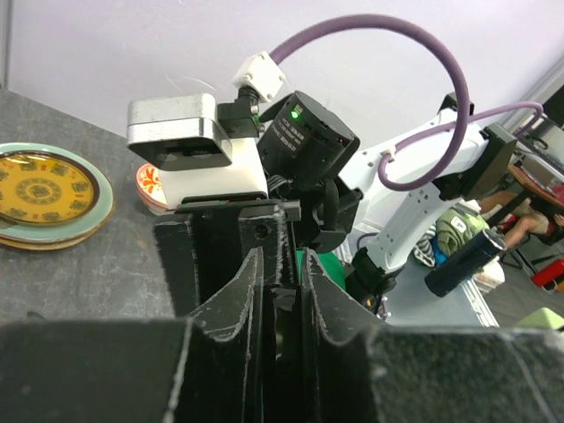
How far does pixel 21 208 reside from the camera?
48.7 centimetres

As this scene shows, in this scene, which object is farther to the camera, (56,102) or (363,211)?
(56,102)

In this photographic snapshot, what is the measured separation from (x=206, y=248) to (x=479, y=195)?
417mm

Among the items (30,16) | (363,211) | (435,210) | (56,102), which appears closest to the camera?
(363,211)

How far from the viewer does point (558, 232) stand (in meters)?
3.373

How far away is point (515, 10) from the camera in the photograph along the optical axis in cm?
67.4

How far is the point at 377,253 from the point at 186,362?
61.6 centimetres

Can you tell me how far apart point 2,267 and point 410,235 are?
570 millimetres

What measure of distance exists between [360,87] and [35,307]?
692mm

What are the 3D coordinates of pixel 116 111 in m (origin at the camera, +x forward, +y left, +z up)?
(0.761, 0.358, 0.216)

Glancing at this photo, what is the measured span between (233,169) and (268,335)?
0.109 metres

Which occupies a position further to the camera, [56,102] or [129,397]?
[56,102]

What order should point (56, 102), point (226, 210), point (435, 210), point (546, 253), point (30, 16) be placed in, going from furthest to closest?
1. point (546, 253)
2. point (56, 102)
3. point (30, 16)
4. point (435, 210)
5. point (226, 210)

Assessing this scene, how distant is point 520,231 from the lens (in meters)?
3.182

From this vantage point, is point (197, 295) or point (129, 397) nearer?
point (129, 397)

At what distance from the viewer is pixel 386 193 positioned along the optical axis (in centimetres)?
36.9

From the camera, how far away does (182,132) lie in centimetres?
15.6

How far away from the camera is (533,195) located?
3.101m

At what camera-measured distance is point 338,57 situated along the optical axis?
71.6cm

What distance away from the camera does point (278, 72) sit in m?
0.181

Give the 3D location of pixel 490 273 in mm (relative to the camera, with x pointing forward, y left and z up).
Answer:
(2413, -1458, -437)

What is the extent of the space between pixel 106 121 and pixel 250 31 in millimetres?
370

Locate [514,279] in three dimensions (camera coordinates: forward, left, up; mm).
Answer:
(3353, -2269, -661)
